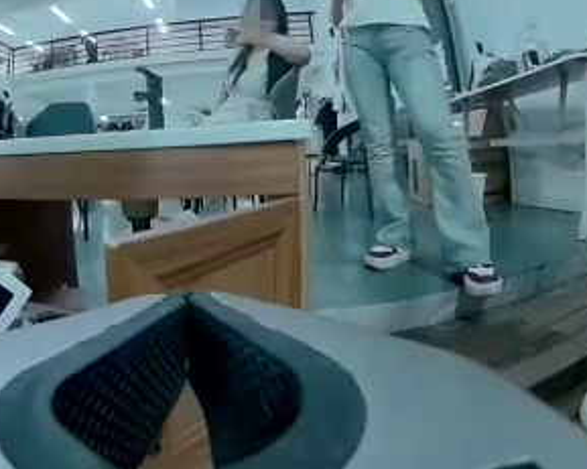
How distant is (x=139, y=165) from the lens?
14.62 inches

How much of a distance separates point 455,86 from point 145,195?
3502 millimetres

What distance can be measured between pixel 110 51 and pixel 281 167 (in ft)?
23.282

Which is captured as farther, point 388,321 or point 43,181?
point 388,321

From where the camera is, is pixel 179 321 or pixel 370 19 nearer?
pixel 179 321

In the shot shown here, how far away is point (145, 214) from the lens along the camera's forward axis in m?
0.566

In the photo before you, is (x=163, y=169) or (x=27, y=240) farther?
(x=27, y=240)

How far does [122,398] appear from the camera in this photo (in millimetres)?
79

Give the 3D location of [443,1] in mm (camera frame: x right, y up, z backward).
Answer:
(1799, 2283, -2725)

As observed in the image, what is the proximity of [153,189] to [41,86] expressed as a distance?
24.473 feet

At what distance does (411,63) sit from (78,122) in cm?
163.0

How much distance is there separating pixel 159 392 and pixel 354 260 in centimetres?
123.4

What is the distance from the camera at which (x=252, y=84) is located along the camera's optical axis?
109.4 cm

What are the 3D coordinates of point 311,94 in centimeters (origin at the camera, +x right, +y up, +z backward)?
(49.2, 282.7, -607.4)

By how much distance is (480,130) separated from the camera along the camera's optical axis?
2068 millimetres

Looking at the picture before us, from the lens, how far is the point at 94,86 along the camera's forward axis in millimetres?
5039

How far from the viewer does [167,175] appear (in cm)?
38.3

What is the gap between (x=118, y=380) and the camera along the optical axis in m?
0.077

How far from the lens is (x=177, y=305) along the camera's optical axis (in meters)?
0.105

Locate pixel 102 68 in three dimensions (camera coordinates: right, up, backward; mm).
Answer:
(-3892, 3369, -4910)

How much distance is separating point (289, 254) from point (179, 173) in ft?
0.610

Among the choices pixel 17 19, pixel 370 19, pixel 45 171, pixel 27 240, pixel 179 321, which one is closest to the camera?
pixel 179 321

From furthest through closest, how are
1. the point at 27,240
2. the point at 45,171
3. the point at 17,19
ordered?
1. the point at 17,19
2. the point at 27,240
3. the point at 45,171
